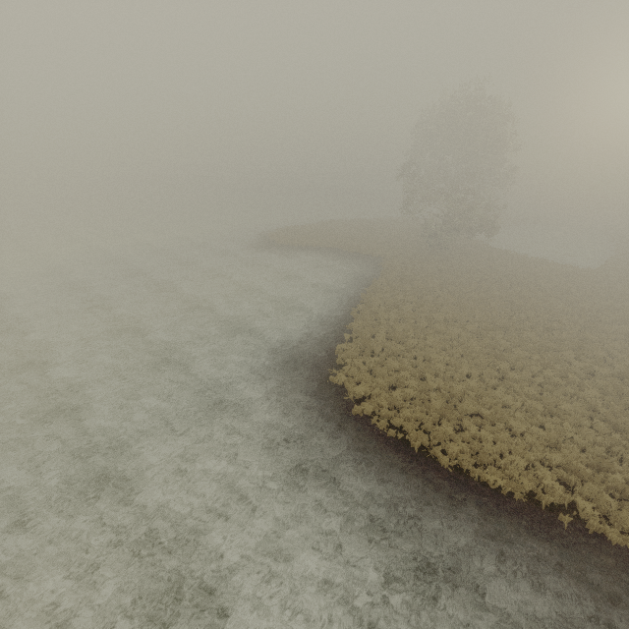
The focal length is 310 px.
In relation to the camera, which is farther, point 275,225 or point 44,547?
point 275,225

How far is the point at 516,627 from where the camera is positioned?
328 inches

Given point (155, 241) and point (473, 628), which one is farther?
point (155, 241)

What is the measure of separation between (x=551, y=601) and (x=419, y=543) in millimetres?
3617

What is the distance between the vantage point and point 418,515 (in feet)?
35.3

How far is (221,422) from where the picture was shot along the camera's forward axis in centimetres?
1413

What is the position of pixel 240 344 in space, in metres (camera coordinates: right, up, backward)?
(-4.66, -1.88, -19.77)

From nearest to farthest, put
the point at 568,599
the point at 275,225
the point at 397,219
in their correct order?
1. the point at 568,599
2. the point at 275,225
3. the point at 397,219

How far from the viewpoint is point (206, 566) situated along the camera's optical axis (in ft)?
30.6

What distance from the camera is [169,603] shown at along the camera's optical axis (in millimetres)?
8531

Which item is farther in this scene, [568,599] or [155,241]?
[155,241]

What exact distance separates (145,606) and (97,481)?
4.89m

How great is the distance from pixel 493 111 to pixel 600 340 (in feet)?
91.6

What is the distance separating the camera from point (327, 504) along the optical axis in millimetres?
11008

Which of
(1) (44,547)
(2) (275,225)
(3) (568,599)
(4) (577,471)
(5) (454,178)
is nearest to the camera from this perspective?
(3) (568,599)

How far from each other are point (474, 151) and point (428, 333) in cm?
2477

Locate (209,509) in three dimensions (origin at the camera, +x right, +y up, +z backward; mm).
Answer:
(-3578, -6668, -10750)

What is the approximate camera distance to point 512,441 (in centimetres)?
1340

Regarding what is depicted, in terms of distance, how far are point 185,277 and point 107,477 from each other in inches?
813

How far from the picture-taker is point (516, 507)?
11.1 meters
